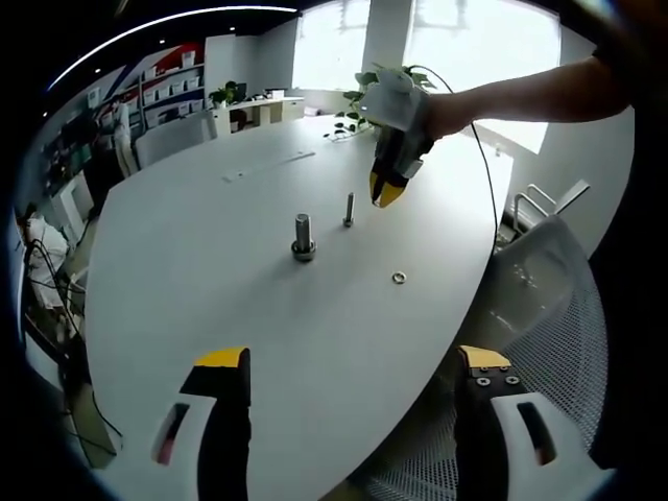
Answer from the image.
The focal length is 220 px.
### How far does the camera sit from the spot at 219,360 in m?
Estimated at 0.087m.

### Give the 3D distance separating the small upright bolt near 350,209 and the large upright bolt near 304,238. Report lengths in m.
0.106m or so.

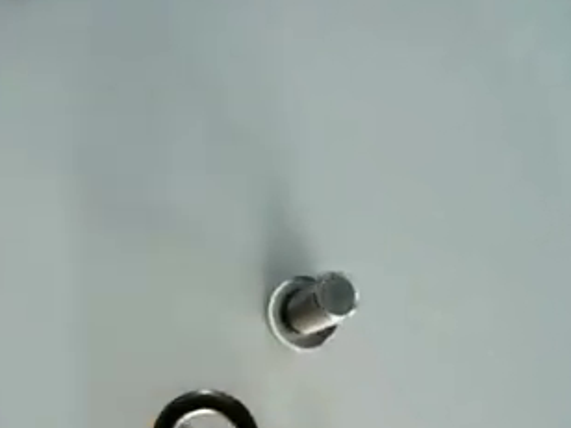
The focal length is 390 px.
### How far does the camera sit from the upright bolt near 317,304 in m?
Estimated at 0.140m.

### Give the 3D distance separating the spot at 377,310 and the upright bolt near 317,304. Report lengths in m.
0.083m or so.

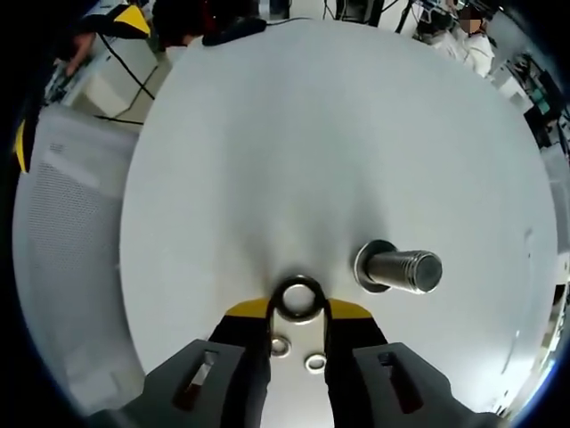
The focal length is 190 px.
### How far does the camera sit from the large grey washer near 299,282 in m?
Estimated at 0.124m.

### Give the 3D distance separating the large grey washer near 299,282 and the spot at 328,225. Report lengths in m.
0.044m or so.

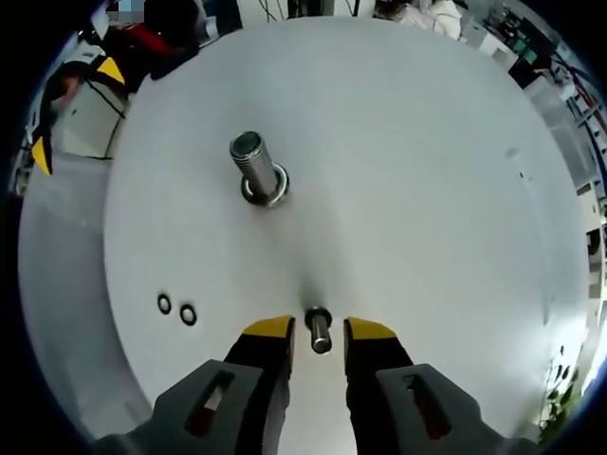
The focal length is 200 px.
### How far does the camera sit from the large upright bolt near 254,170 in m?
Estimated at 0.106m.

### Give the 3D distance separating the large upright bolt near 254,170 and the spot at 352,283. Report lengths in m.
0.103m or so.

